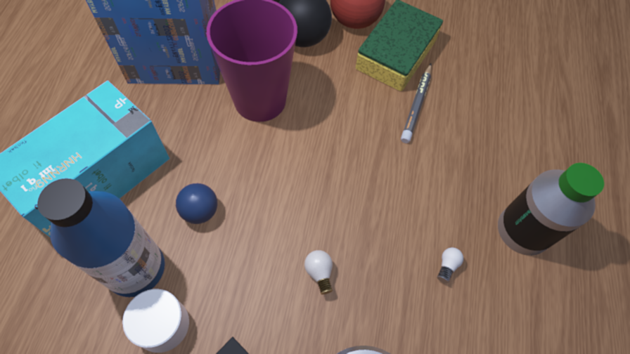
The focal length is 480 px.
**Question:** How far does the sponge near column 398, row 44 sit from the box near column 82, row 152?
**Answer:** 351mm

**Question:** How far does the bulb near column 320, row 270 sit from the surface at column 479, row 322?
**Answer:** 156mm

**Question:** How far does the ball near column 309, row 20 sit from the surface at column 264, row 259?
**Answer:** 268mm

**Question:** How far does the surface at column 420, row 69 sit from the surface at column 418, row 102?
**Answer:** 59mm

**Question:** How far does the surface at column 324, row 277 sit from the surface at column 141, row 273?
**Answer:** 159mm

**Question:** Is it the case that the sponge near column 398, row 44 is closer to the camera than the box near column 82, row 152?
**Answer:** no

